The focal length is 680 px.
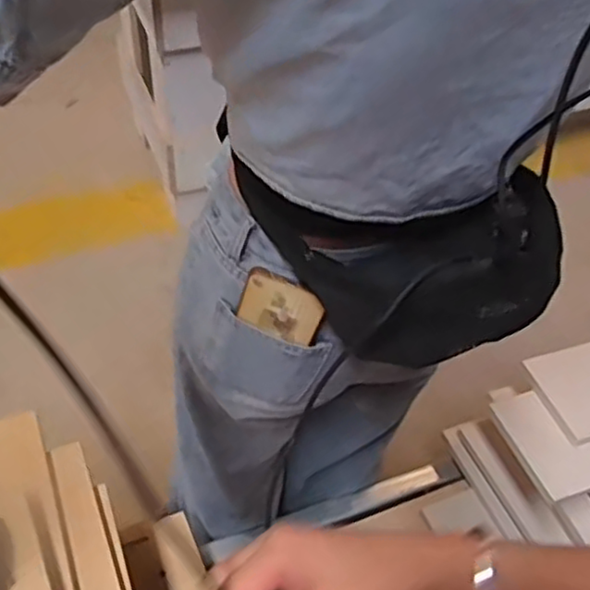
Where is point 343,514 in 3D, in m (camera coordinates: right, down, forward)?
(0.083, 0.380, 1.152)

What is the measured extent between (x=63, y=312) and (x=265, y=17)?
143.2cm

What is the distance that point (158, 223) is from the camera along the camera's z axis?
1.807 meters

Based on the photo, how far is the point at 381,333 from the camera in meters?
0.574

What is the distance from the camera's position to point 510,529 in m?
1.076

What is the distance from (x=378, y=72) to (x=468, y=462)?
0.870m

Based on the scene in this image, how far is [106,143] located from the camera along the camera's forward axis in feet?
7.925

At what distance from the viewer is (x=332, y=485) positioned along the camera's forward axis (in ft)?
3.748

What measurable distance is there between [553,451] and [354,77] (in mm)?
698

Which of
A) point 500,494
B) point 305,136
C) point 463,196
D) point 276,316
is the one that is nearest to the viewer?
point 305,136

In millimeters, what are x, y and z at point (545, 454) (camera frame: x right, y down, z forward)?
(342, 221, 937)

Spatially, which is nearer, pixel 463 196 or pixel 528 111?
pixel 528 111

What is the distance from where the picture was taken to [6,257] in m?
1.670

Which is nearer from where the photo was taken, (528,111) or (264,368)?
(528,111)

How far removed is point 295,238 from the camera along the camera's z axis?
575 millimetres

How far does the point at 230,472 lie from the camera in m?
0.947

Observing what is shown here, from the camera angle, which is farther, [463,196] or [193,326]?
[193,326]

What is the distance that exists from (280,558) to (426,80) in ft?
0.986

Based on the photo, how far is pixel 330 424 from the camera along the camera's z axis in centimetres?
95.8

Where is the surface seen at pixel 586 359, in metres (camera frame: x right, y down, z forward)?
(0.432, 0.099, 1.029)

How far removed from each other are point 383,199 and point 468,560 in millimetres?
275

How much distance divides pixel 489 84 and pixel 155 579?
0.783 m

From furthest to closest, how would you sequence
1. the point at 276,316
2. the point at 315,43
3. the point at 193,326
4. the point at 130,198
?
the point at 130,198, the point at 193,326, the point at 276,316, the point at 315,43
